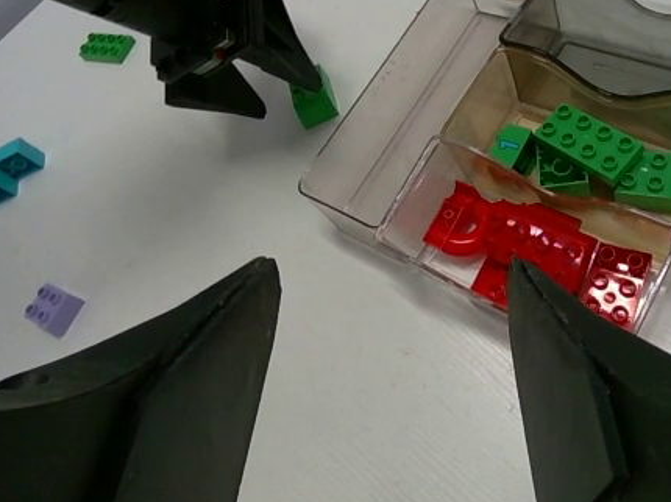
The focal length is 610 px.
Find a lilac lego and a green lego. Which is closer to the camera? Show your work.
Lilac lego: pixel (55, 306), depth ≈ 49.2 cm
Green lego: pixel (571, 134), depth ≈ 39.0 cm
Compare the depths: 39.0 < 49.2
Answer: green lego
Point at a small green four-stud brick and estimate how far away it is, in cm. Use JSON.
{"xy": [108, 49], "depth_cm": 66.0}
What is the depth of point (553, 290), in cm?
12.1
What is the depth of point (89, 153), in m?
0.600
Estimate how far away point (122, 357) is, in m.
0.085
